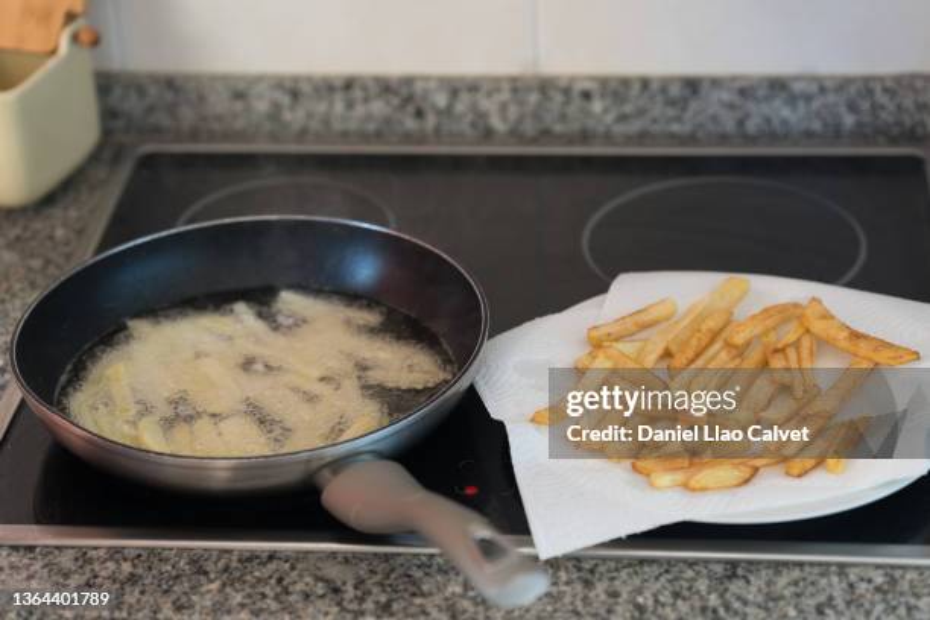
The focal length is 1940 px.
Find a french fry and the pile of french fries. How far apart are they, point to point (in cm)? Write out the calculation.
French fry: pixel (853, 338), depth ≈ 116.7 cm
Pile of french fries: pixel (740, 350), depth ≈ 118.7 cm
Difference in the image plane ≈ 6.5 cm
Depth difference = 118.7 - 116.7 = 2.0 cm
Total distance = √(difference in the image plane² + depth difference²) = √(6.5² + 2.0²) = 6.8 cm
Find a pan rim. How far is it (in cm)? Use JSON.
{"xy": [254, 458], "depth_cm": 105.8}
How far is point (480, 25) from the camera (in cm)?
149.0
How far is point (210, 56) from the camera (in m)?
1.531
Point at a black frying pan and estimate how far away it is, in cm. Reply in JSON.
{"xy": [284, 268], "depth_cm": 133.4}
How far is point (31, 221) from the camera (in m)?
1.426
